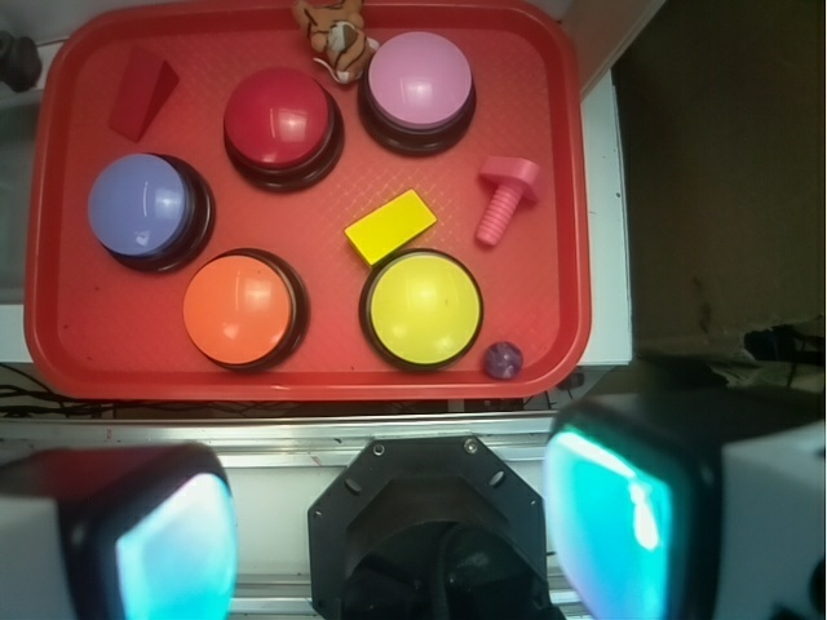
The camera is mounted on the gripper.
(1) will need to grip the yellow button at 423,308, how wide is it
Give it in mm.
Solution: ~77 mm
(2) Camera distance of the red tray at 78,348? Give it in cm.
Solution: ~30.0 cm
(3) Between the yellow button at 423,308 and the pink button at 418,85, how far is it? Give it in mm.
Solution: ~154 mm
